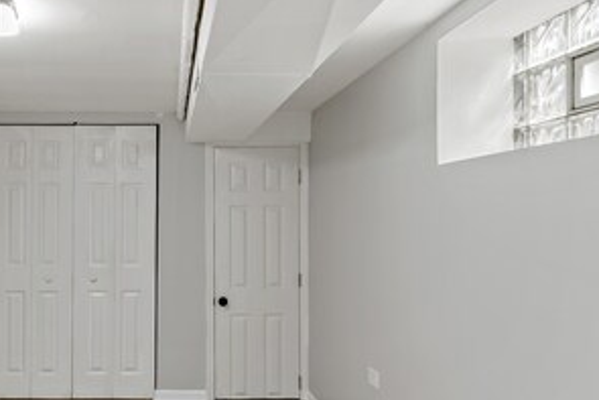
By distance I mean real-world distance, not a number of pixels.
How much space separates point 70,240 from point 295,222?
1893 millimetres

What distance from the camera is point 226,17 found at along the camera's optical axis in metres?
2.15

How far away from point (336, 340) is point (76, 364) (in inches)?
86.1

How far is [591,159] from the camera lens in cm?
209

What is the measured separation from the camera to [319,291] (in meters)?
5.42

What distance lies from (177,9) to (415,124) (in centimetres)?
130

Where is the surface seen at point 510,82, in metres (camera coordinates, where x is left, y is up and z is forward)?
(-0.84, 0.48, 3.05)

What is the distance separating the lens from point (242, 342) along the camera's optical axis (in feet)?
18.7

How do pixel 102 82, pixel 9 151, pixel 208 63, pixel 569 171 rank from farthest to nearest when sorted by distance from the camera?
pixel 9 151, pixel 102 82, pixel 208 63, pixel 569 171

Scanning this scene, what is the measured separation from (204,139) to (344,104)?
3.59ft

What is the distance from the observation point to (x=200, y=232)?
5648mm

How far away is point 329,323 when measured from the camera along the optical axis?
5099mm

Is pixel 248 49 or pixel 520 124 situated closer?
pixel 248 49

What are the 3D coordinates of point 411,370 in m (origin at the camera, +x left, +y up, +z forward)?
(-0.52, -0.83, 3.46)

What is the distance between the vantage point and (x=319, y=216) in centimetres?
543

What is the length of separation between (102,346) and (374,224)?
2.69 metres

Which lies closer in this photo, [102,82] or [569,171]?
[569,171]

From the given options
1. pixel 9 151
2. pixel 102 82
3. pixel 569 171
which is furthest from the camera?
pixel 9 151

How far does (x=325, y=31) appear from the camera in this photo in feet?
8.02

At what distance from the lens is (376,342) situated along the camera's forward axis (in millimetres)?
4023

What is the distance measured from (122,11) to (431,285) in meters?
1.83

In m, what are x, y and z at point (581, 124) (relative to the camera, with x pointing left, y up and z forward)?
(-0.94, 0.25, 2.59)
